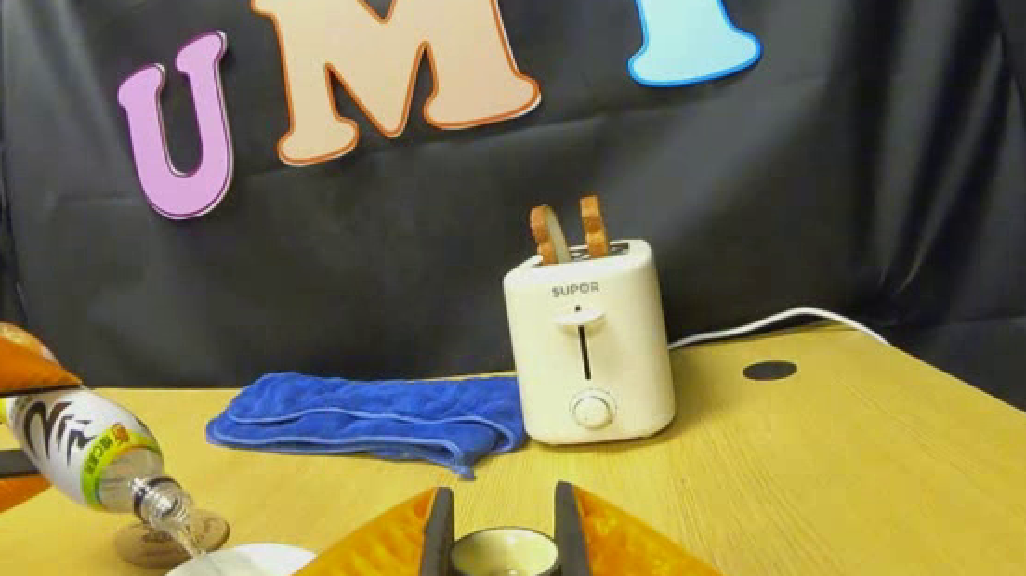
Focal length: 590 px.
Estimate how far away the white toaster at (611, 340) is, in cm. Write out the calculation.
True span ~ 12.4 cm
Edge pixels: (513, 355), (664, 333)
Apparent span = sqrt((664 - 513)**2 + (355 - 333)**2) = 153 px
Depth = focal length * true span / apparent span = 590 * 12.4 / 153 = 47.8 cm
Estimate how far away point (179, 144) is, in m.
0.88
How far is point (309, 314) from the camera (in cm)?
85.0
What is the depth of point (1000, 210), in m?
0.57
